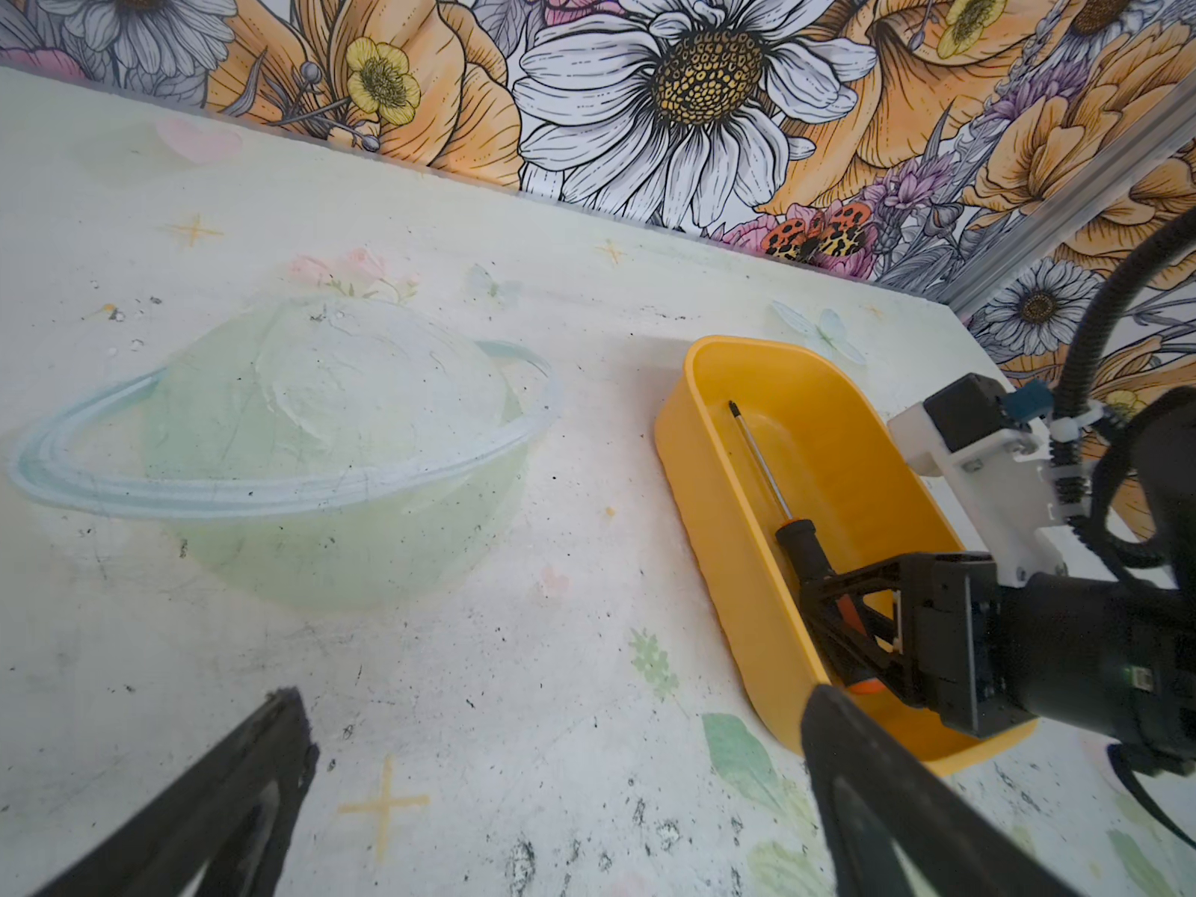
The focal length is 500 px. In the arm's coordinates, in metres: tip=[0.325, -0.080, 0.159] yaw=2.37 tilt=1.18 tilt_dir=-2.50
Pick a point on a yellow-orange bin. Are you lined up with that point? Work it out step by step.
Yellow-orange bin: at (728, 559)
Spot straight below the gripper: (432, 807)
Error right in the image ≈ 0.144 m
Error up in the image ≈ 0.106 m
Image right, in the arm's axes = (cos(yaw), sin(yaw)) = (cos(2.37), sin(2.37)) = (-0.717, 0.697)
Image up, in the arm's axes = (-sin(yaw), cos(yaw)) = (-0.697, -0.717)
Move = error right × image right + error up × image up = 0.144 × (-0.717, 0.697) + 0.106 × (-0.697, -0.717) = (-0.177, 0.024) m
New position = tip + move = (0.325, -0.080) + (-0.177, 0.024) = (0.148, -0.056) m
Length of the move = √((-0.177)² + 0.024²) = 0.179 m
Lined up (within 0.02 m)? 0.179 ≥ 0.02, so no
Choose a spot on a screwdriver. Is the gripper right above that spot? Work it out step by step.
Screwdriver: at (803, 548)
Spot straight below the gripper: (432, 807)
Error right in the image ≈ 0.217 m
Error up in the image ≈ 0.131 m
Image right, in the arm's axes = (cos(yaw), sin(yaw)) = (cos(2.37), sin(2.37)) = (-0.717, 0.697)
Image up, in the arm's axes = (-sin(yaw), cos(yaw)) = (-0.697, -0.717)
Move = error right × image right + error up × image up = 0.217 × (-0.717, 0.697) + 0.131 × (-0.697, -0.717) = (-0.247, 0.057) m
New position = tip + move = (0.325, -0.080) + (-0.247, 0.057) = (0.078, -0.023) m
Length of the move = √((-0.247)² + 0.057²) = 0.253 m
Lined up (within 0.02 m)? 0.253 ≥ 0.02, so no
